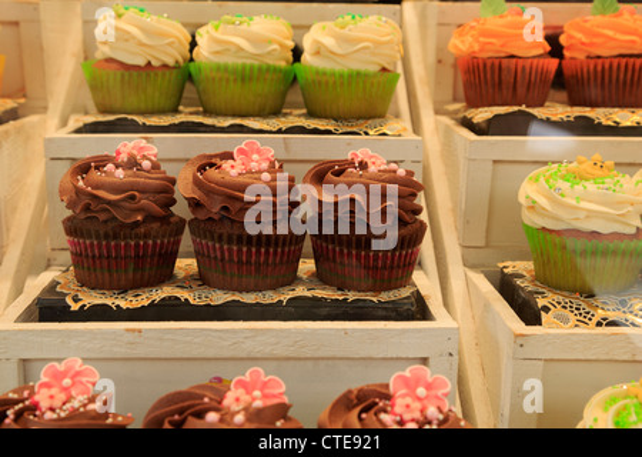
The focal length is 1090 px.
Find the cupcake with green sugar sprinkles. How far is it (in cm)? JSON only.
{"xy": [137, 62], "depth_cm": 72.3}
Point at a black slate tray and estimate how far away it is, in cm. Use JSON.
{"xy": [237, 312], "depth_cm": 61.7}
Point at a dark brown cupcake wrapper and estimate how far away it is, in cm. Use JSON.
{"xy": [244, 257], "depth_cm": 62.6}
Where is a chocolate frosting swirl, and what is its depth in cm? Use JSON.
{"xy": [210, 403], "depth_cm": 52.1}
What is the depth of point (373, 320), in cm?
61.6
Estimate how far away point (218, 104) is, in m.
0.75
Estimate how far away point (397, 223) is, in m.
0.62
